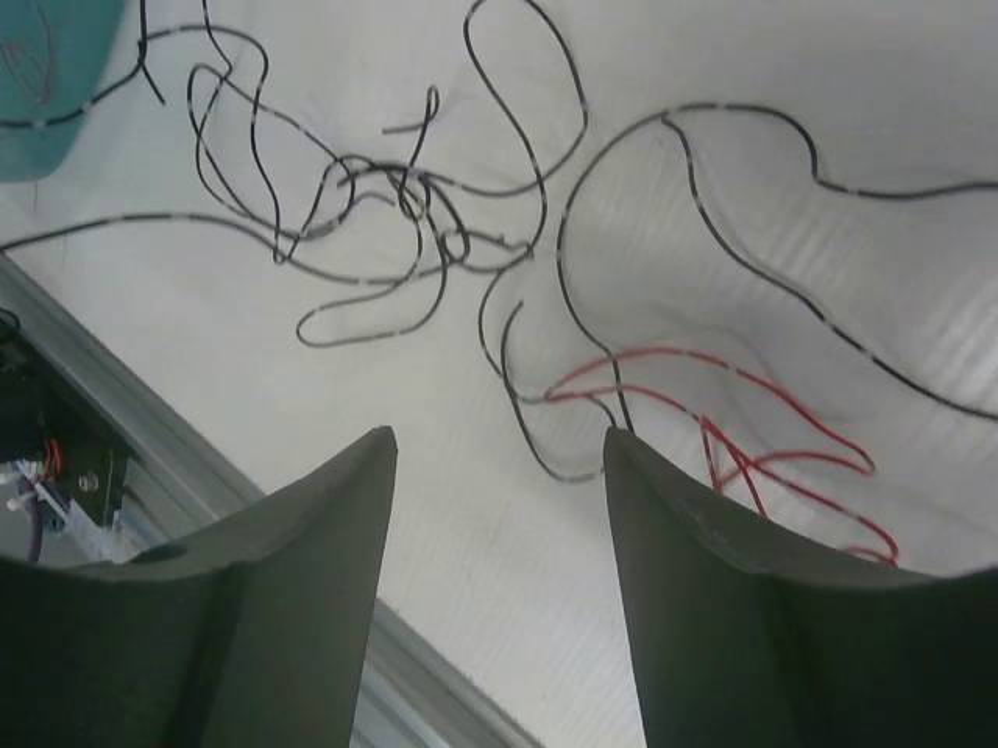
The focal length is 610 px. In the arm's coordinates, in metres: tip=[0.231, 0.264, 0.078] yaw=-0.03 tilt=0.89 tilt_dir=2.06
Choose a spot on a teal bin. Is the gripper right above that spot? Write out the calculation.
Teal bin: at (56, 42)
Going straight down, the gripper lands at: (614, 397)
Offset right in the picture ≈ -0.313 m
Offset up in the picture ≈ 0.168 m
Picture right, in the arm's axes = (cos(yaw), sin(yaw)) = (cos(-0.03), sin(-0.03)) = (1.000, -0.030)
Picture up, in the arm's axes = (-sin(yaw), cos(yaw)) = (0.030, 1.000)
Move = offset right × picture right + offset up × picture up = -0.313 × (1.000, -0.030) + 0.168 × (0.030, 1.000) = (-0.308, 0.177) m
New position = tip + move = (0.231, 0.264) + (-0.308, 0.177) = (-0.077, 0.441) m
Length of the move = √((-0.308)² + 0.177²) = 0.355 m
Lined up (within 0.02 m)? 0.355 ≥ 0.02, so no
